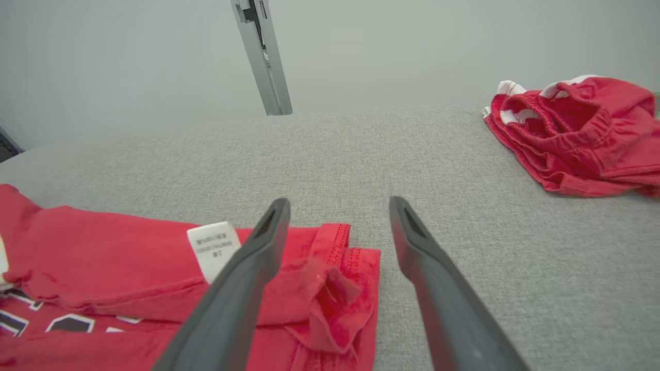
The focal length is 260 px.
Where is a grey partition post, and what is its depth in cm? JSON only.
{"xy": [269, 54], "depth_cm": 62.2}
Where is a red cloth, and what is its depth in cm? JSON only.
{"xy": [104, 266], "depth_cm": 18.6}
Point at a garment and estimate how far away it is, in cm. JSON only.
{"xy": [546, 129], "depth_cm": 22.2}
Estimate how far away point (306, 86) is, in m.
0.663
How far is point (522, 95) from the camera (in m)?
0.256
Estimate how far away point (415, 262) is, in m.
0.080
